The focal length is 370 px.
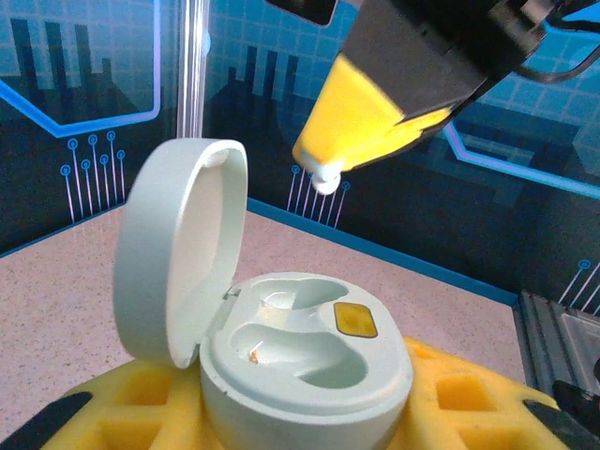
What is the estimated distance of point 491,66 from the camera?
14.7 centimetres

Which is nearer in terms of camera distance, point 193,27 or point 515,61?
point 515,61

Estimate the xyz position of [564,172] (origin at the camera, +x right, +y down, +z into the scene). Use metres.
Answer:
(0.414, -0.080, 0.565)

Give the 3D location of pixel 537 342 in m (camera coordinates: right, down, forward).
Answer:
(0.353, 0.175, 0.536)

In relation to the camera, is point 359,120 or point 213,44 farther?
point 213,44

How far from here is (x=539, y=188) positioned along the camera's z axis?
0.586 metres

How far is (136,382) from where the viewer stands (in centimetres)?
6.6

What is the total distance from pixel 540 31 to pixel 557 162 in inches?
20.72

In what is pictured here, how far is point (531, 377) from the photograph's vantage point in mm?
480

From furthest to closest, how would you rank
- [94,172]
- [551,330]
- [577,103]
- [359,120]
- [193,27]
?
1. [193,27]
2. [94,172]
3. [551,330]
4. [577,103]
5. [359,120]

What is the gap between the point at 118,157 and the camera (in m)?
0.666

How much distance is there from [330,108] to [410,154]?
0.544 metres

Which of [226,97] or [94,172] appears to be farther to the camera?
[226,97]

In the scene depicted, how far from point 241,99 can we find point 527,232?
0.584m

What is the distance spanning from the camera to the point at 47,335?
404mm

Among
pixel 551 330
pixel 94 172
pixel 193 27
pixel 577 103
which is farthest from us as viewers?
pixel 193 27

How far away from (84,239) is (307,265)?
0.357m

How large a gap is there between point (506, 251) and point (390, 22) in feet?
2.020

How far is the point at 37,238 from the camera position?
571mm

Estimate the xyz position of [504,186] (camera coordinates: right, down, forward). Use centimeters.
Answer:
(34.2, -6.4, 60.5)

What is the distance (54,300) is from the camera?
45.0 cm

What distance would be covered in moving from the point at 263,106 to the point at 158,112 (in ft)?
0.684

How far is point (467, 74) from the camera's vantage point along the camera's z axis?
144 millimetres
